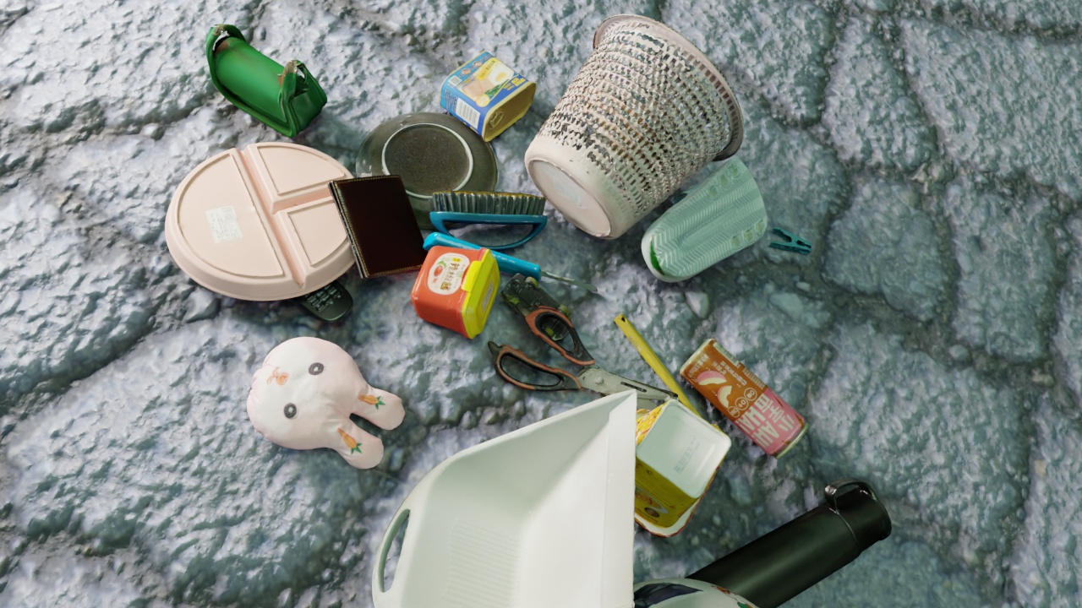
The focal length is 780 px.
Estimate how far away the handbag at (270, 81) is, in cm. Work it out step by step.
Edge pixels: (206, 37), (323, 106)
Actual size parallel to the image plane ≈ 16.5 cm
Size in the image = √((323 - 206)² + (106 - 37)²) = 136 px
Depth = focal length × actual size / size in the image = 780 × 16.5 / 136 = 94.6 cm
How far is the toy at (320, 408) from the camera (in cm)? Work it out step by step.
Edge pixels: (252, 376), (383, 447)
Actual size parallel to the image plane ≈ 15.7 cm
Size in the image = √((383 - 252)² + (447 - 376)²) = 149 px
Depth = focal length × actual size / size in the image = 780 × 15.7 / 149 = 82.2 cm
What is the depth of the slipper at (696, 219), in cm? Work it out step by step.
Edge pixels: (650, 271), (758, 187)
Actual size parallel to the image plane ≈ 16.9 cm
Size in the image = √((758 - 650)² + (271 - 187)²) = 137 px
Depth = focal length × actual size / size in the image = 780 × 16.9 / 137 = 96.2 cm
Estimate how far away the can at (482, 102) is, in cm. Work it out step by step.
Edge pixels: (454, 70), (518, 120)
Actual size parallel to the image plane ≈ 10.5 cm
Size in the image = √((518 - 454)² + (120 - 70)²) = 81 px
Depth = focal length × actual size / size in the image = 780 × 10.5 / 81 = 101.1 cm
